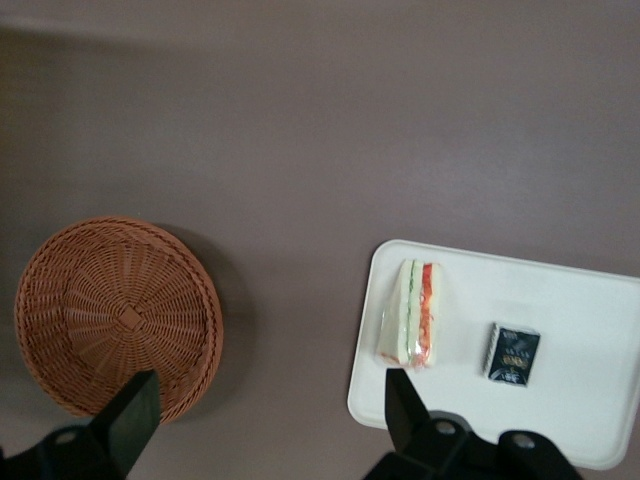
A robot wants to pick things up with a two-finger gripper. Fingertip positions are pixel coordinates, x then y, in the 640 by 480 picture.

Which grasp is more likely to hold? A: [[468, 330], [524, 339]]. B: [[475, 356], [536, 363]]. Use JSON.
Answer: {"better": "B", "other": "finger_hits_object"}

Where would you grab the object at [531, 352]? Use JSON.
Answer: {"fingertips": [[479, 337], [532, 373]]}

